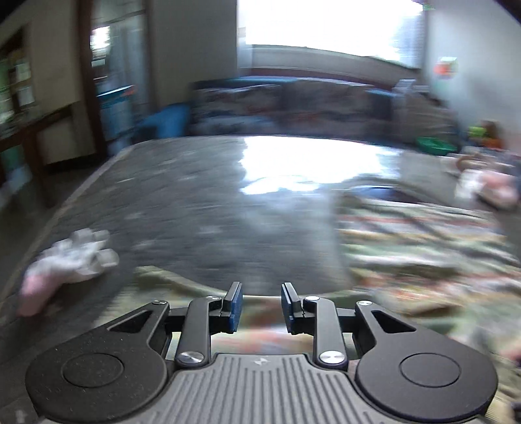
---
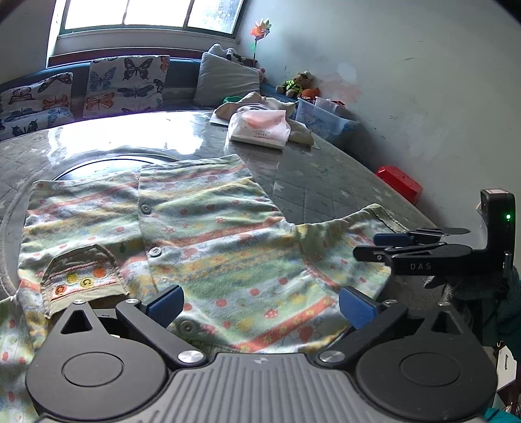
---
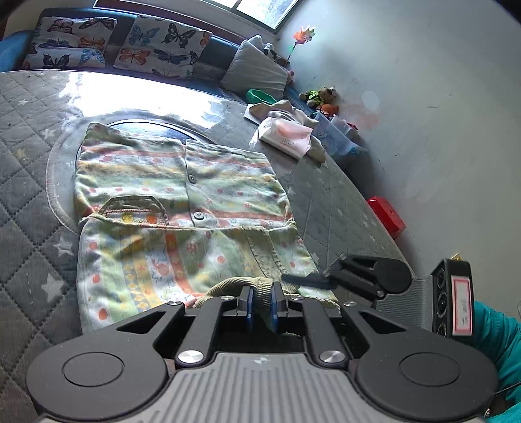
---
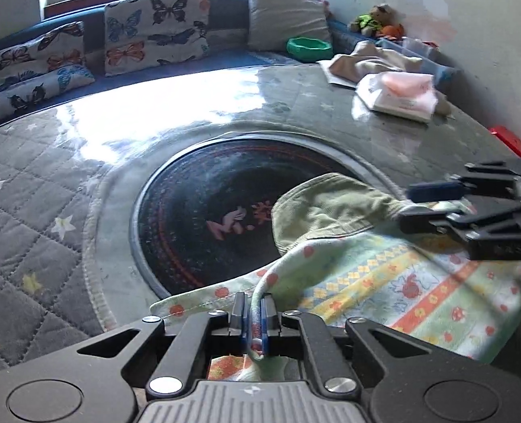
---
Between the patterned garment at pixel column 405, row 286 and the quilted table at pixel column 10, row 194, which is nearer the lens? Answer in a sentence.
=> I'd say the patterned garment.
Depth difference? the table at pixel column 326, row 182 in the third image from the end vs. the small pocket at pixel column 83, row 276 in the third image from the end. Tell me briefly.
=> About 0.27 m.
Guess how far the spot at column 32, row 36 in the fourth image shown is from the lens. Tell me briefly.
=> 1.03 m or so.
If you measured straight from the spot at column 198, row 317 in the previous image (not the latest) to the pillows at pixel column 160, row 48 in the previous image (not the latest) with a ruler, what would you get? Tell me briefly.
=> Best guess: 1.84 m.
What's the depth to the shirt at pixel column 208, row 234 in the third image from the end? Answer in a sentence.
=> It's about 0.26 m away.
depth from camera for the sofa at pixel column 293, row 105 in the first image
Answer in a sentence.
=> It's about 1.59 m away.
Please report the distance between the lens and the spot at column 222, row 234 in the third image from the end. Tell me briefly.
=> Around 0.26 m.
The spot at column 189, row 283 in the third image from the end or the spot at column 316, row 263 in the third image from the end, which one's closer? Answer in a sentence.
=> The spot at column 189, row 283 in the third image from the end is nearer the lens.
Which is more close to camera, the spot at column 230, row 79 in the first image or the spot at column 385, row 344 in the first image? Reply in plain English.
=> The spot at column 385, row 344 in the first image, by the look of it.
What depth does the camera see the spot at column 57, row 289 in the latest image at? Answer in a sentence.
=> It's roughly 0.18 m from the lens.
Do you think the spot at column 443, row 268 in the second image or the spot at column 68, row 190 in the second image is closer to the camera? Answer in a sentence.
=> The spot at column 443, row 268 in the second image is in front.
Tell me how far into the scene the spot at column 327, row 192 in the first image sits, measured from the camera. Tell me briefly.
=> Roughly 0.37 m from the viewpoint.
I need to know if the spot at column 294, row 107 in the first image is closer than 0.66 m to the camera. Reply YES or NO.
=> NO
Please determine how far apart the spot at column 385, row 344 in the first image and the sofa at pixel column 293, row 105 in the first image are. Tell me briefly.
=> Looks like 1.81 m.
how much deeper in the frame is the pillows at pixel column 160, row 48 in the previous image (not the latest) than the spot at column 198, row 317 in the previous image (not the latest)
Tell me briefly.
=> Roughly 1.13 m.
